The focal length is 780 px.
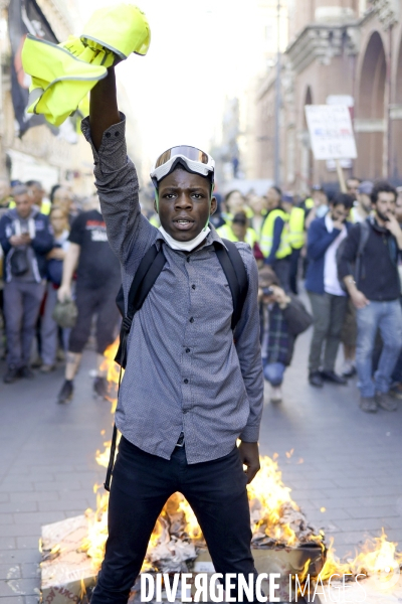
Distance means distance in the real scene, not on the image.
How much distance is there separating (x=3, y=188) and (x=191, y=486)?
349 inches

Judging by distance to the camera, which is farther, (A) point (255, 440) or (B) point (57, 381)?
(B) point (57, 381)

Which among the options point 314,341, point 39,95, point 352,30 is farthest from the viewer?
point 352,30

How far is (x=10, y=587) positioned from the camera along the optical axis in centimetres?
386

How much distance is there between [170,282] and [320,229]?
6029 mm

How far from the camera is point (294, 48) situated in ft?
101

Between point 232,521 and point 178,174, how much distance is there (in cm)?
125

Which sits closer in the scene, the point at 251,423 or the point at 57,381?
the point at 251,423

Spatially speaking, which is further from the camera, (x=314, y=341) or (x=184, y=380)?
(x=314, y=341)

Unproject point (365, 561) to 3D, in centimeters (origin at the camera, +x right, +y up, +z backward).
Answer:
(78, -123, -373)

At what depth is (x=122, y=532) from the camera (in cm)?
282

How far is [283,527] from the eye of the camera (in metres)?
3.86

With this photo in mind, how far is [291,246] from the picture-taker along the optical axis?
13.8m

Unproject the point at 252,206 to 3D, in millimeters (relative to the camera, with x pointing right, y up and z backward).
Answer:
(1021, 1873, -15461)

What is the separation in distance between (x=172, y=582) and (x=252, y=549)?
0.40 metres

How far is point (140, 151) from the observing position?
58906 millimetres

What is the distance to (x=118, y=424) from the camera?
2.85 metres

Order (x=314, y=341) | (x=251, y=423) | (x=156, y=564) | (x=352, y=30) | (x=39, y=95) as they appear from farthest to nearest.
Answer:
(x=352, y=30) > (x=314, y=341) > (x=156, y=564) > (x=251, y=423) > (x=39, y=95)

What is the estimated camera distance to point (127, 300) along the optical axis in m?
2.92

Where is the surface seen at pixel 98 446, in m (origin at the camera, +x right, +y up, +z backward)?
(-0.81, -1.15, -6.23)

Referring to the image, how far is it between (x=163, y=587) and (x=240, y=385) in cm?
129

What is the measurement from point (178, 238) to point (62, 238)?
6780 mm

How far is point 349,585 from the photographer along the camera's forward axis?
3.52 m
